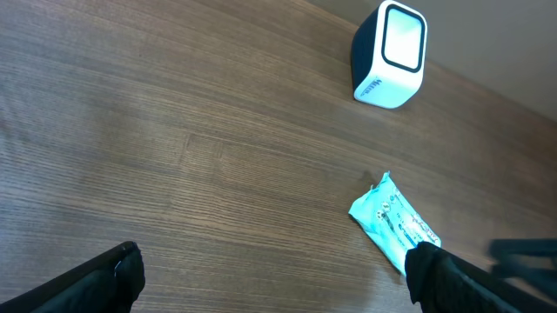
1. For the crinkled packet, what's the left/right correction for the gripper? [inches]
5.5 inches right.
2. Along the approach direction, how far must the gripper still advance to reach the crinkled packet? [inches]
7.8 inches more.
